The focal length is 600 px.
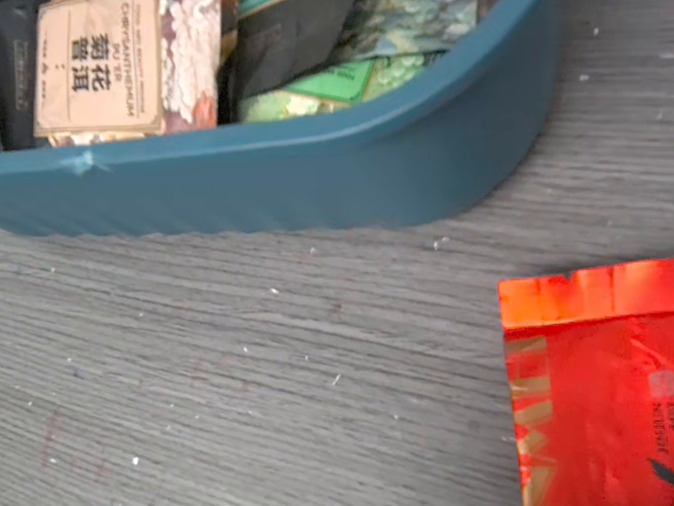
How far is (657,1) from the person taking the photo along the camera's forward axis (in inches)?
6.88

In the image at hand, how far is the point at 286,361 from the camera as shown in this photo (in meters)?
0.181

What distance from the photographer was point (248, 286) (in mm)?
198

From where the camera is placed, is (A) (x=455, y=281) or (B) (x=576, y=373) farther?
(A) (x=455, y=281)

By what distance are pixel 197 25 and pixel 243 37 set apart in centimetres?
1.3

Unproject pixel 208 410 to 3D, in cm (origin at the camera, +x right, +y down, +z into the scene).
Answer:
(-4.0, 4.7, 18.6)

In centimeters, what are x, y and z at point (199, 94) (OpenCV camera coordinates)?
(-3.8, -3.9, 17.8)

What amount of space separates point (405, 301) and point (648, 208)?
0.068 metres

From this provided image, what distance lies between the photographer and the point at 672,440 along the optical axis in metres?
0.119

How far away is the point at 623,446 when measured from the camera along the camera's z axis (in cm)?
12.3

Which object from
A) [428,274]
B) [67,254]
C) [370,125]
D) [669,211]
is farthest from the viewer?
[67,254]

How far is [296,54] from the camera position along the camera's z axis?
0.557ft

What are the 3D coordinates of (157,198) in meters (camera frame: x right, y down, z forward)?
(-0.047, -0.012, 0.166)

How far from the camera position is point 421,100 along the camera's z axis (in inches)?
4.47

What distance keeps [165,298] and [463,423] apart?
0.112m

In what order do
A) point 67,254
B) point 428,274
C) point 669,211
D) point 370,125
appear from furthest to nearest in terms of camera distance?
point 67,254 > point 428,274 > point 669,211 > point 370,125

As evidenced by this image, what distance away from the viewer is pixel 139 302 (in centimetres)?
21.5

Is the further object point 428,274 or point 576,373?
point 428,274

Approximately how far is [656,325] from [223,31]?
5.48 inches

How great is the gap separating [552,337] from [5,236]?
0.222 m

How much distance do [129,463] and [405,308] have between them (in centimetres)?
10.1

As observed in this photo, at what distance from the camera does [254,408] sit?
0.588 feet

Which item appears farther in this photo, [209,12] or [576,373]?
[209,12]
